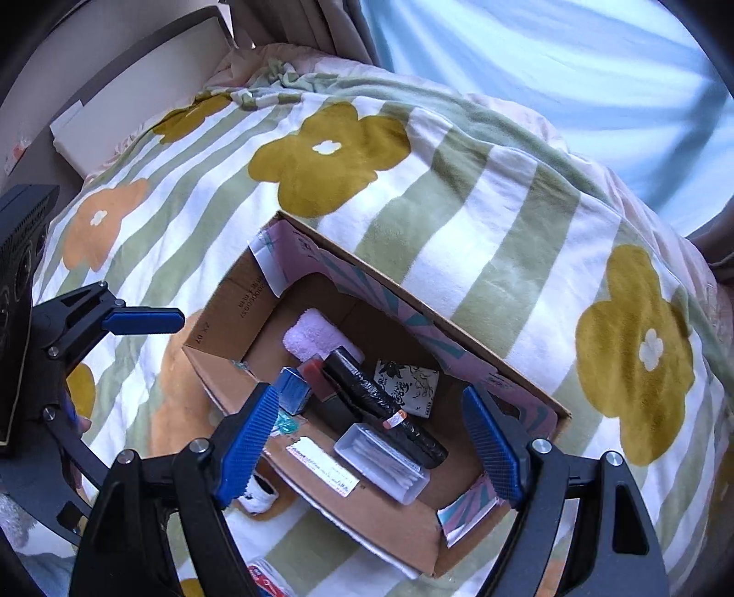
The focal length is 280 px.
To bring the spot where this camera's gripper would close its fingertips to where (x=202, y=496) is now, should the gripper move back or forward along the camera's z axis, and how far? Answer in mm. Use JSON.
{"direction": "back", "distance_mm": 77}

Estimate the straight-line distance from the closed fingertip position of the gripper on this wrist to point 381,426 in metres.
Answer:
0.14

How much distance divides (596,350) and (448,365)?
18.7 centimetres

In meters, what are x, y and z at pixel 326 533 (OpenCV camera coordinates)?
(-0.045, 0.248, 0.243)

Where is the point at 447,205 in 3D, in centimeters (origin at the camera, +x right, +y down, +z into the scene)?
(10.6, -14.2, 34.6)

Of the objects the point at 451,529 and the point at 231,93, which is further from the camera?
the point at 231,93

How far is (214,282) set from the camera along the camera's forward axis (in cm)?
35.3

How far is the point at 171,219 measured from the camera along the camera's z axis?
41.1cm

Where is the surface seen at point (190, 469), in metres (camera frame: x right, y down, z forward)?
(-0.050, 0.044, 0.059)

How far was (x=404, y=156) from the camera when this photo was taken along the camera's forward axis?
0.38 metres

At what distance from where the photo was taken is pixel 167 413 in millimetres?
301

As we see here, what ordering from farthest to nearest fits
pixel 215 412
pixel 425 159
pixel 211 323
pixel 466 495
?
pixel 425 159 → pixel 215 412 → pixel 211 323 → pixel 466 495

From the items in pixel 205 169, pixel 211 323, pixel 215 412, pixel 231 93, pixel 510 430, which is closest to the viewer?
pixel 510 430

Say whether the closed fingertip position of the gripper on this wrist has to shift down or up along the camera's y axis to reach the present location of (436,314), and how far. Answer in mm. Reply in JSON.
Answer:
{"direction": "up", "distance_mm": 35}

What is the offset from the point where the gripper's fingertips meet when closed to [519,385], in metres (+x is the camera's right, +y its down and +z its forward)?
(0.111, 0.017, 0.053)

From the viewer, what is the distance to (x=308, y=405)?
0.956 feet

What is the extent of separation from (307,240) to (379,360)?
140 millimetres

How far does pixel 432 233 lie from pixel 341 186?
0.15m

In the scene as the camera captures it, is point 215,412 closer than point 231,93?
Yes

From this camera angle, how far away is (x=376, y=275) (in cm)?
22.1

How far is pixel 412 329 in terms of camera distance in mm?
269

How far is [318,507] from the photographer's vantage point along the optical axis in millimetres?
179

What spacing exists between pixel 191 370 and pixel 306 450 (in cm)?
21.1

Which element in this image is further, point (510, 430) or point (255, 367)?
point (255, 367)

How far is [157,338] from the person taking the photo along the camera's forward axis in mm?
336

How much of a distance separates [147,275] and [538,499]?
54.7 centimetres

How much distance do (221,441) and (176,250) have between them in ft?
1.44
